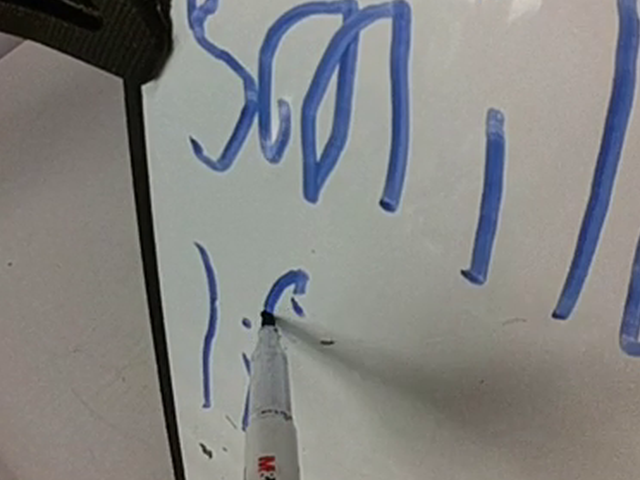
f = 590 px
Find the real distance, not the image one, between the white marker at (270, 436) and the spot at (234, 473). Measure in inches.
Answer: 3.9
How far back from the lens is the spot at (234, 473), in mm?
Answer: 190
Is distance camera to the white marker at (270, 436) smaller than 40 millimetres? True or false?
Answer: False.
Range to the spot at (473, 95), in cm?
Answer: 8.6
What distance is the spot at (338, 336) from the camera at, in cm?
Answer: 12.7
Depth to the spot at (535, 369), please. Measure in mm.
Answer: 101
